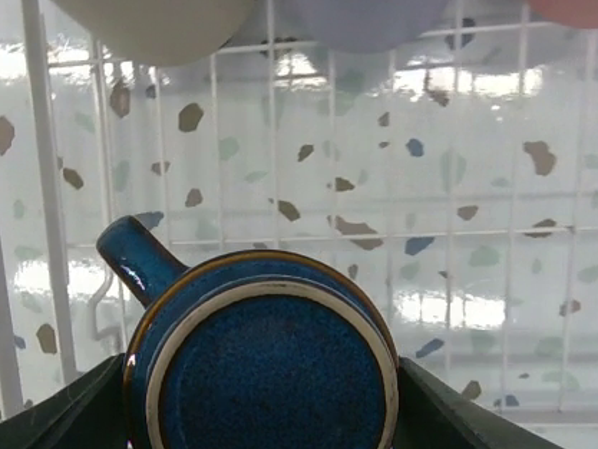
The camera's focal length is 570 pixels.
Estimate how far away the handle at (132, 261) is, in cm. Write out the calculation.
Physical size ≈ 1.5 cm
Endpoints: (117, 277), (157, 238)
Apparent size = √((157 − 117)² + (277 − 238)²) = 56 px
Depth = focal length × physical size / apparent size = 570 × 1.5 / 56 = 15.3 cm
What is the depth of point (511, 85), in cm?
27.5
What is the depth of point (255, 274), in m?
0.116
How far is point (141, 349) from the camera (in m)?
0.119
